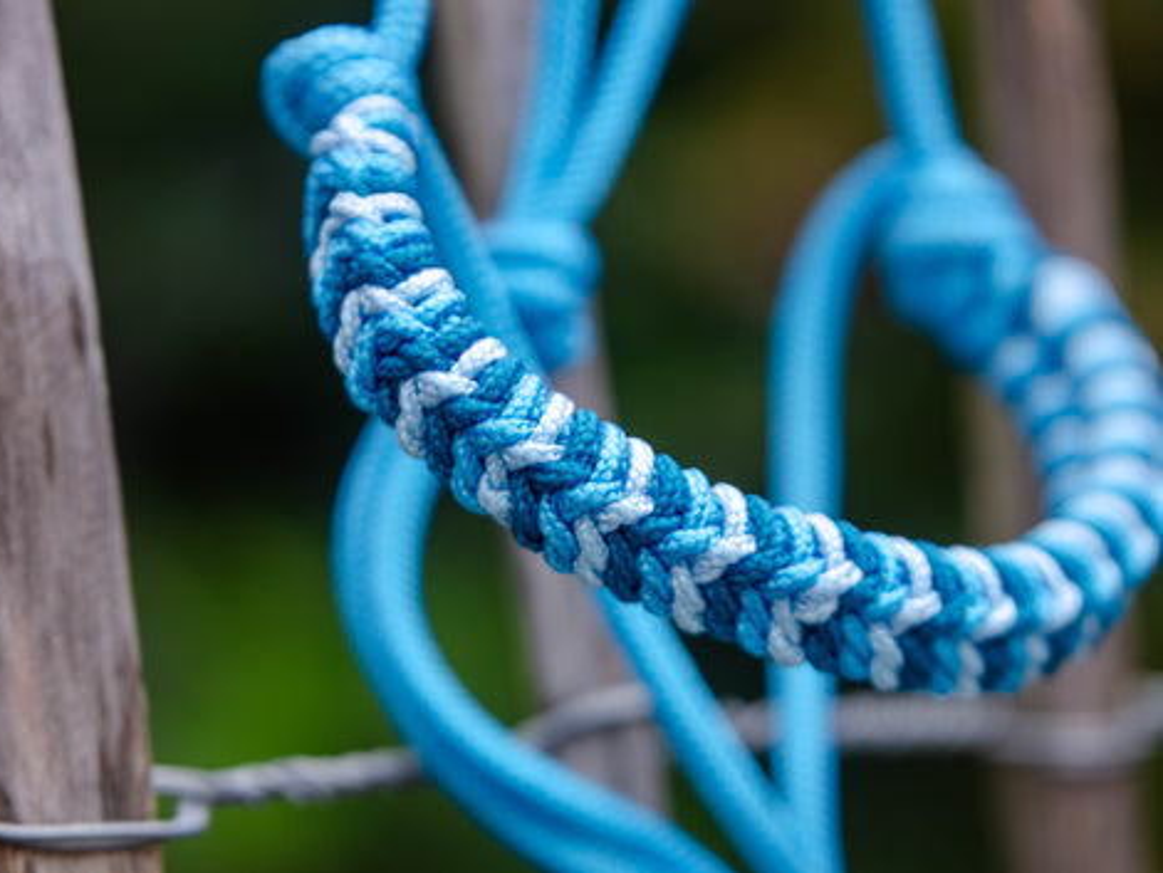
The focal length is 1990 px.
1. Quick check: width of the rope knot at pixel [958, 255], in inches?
0.7
